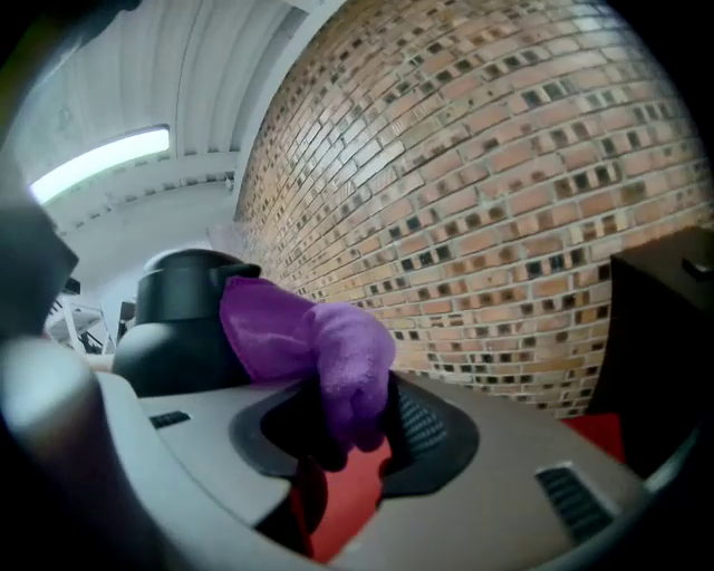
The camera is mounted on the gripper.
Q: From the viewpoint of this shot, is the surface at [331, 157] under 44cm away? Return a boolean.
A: false
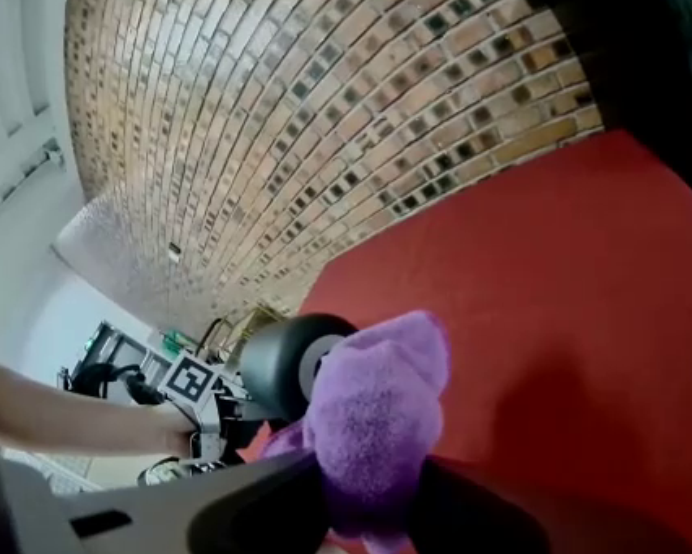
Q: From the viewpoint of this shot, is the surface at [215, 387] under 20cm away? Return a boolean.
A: false
